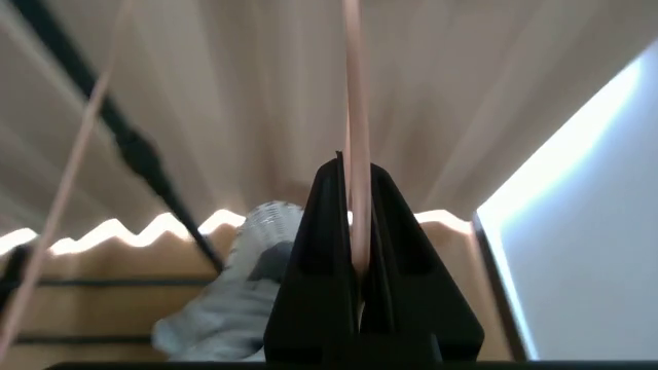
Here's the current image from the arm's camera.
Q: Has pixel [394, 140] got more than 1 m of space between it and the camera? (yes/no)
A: No.
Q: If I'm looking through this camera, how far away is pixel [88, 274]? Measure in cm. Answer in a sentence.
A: Pixel [88, 274] has a depth from the camera of 98.7 cm.
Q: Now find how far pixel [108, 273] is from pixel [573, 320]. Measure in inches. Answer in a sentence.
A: The direct distance between pixel [573, 320] and pixel [108, 273] works out to 49.9 in.
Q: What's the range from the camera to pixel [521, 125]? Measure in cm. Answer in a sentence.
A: The range from the camera to pixel [521, 125] is 77.3 cm.
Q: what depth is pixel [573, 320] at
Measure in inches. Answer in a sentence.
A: Pixel [573, 320] has a depth from the camera of 31.0 in.
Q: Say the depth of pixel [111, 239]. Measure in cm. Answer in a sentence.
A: The estimated depth of pixel [111, 239] from the camera is 104.4 cm.
